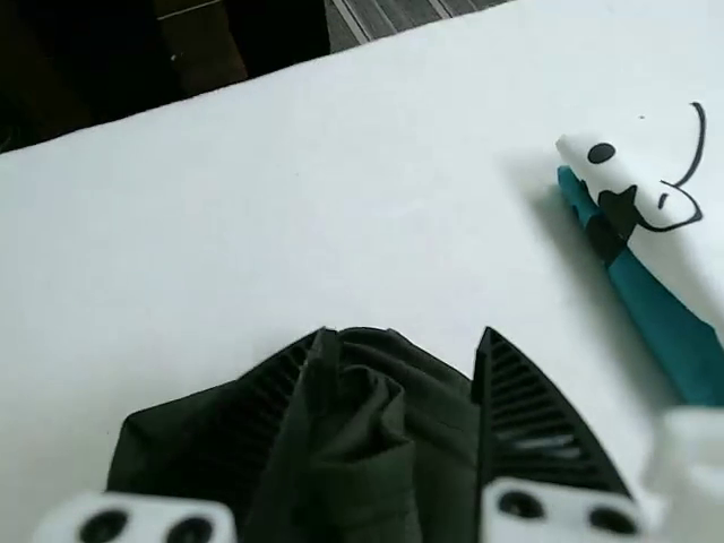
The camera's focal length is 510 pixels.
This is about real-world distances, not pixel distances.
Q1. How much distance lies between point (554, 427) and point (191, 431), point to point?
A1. around 6.5cm

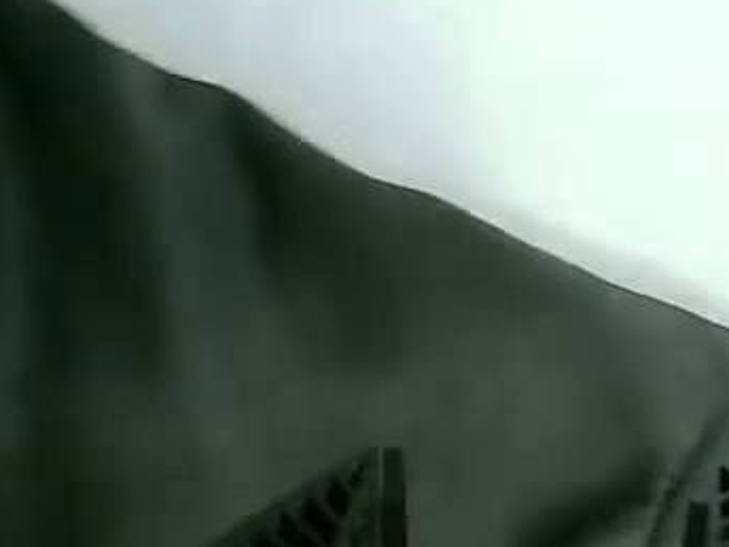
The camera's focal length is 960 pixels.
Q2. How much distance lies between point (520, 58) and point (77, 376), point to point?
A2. around 10.1cm

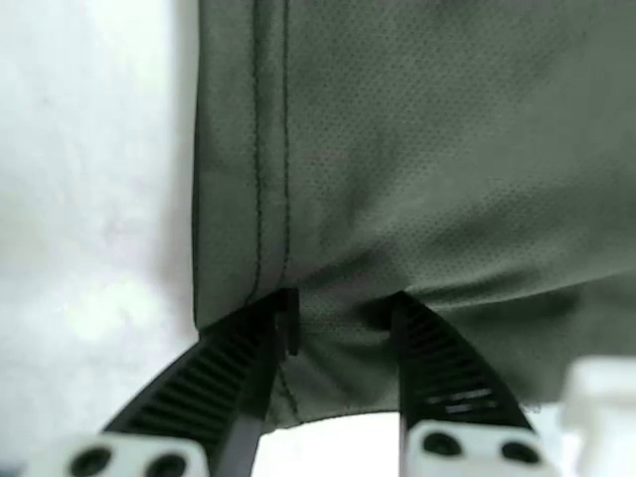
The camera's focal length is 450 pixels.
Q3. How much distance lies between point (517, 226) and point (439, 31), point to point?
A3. around 5.5cm

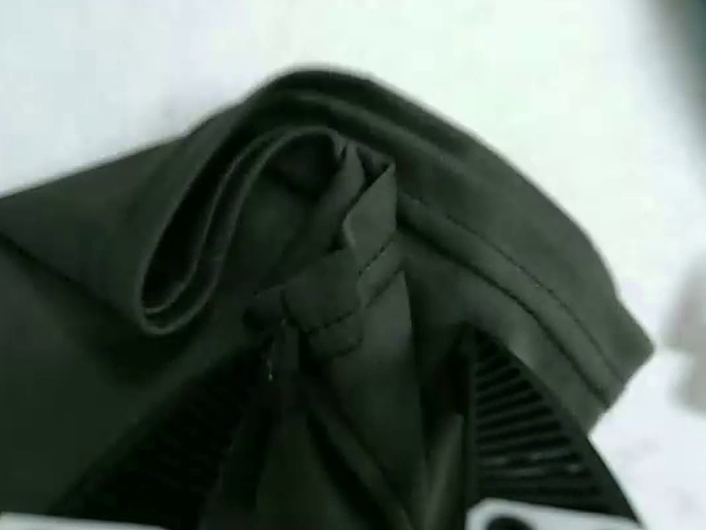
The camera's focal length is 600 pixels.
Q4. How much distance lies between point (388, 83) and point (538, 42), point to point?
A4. around 3.9cm

